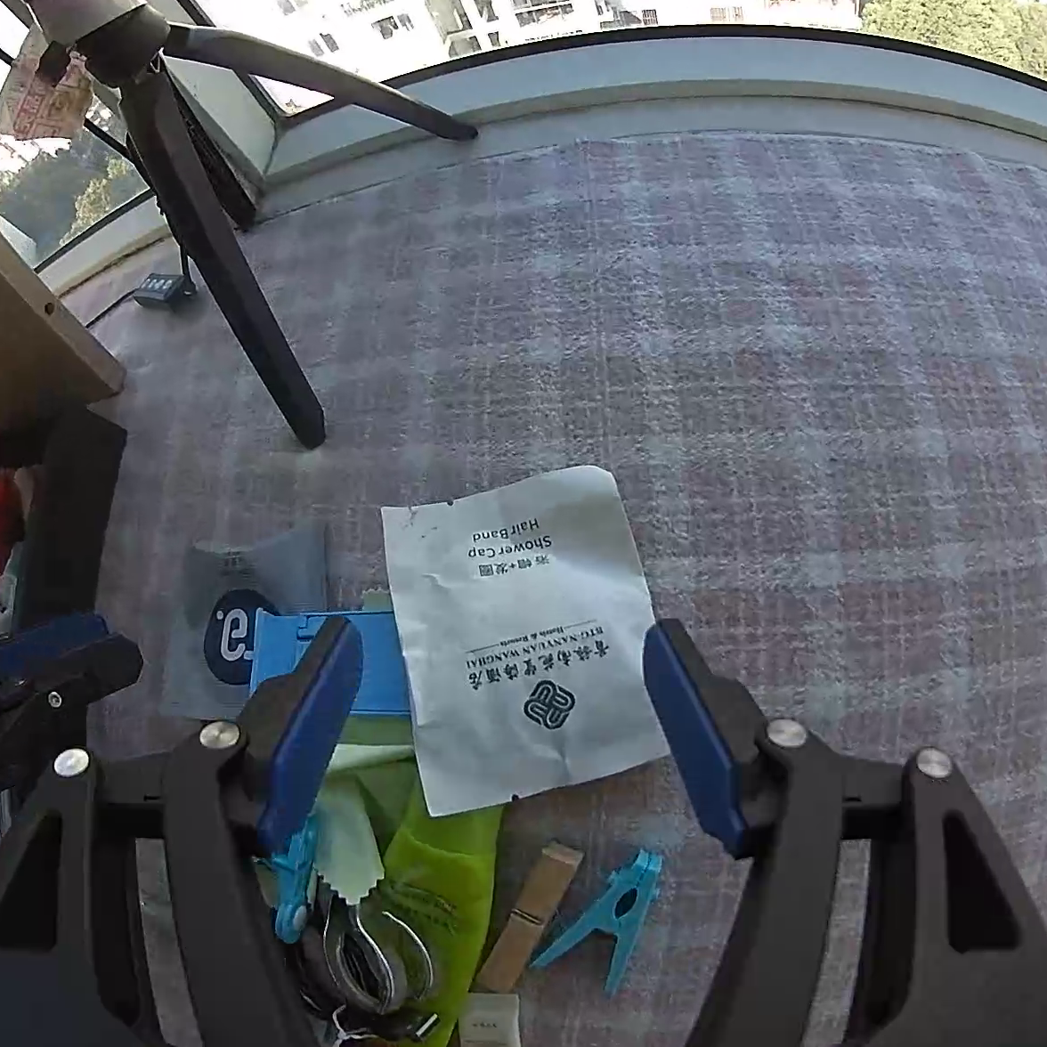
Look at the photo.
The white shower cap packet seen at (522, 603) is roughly 0.07 m across.
